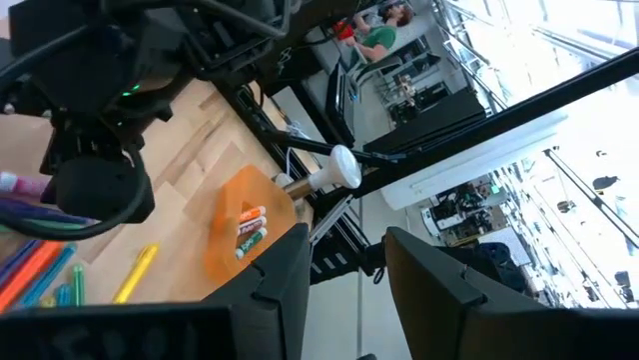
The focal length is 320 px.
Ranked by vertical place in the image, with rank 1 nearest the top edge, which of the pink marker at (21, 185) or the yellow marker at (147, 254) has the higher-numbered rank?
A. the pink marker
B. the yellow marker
B
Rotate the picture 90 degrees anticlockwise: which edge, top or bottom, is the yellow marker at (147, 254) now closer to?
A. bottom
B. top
A
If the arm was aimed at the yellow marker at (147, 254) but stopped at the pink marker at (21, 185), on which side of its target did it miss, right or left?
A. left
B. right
A
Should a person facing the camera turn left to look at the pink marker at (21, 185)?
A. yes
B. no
B
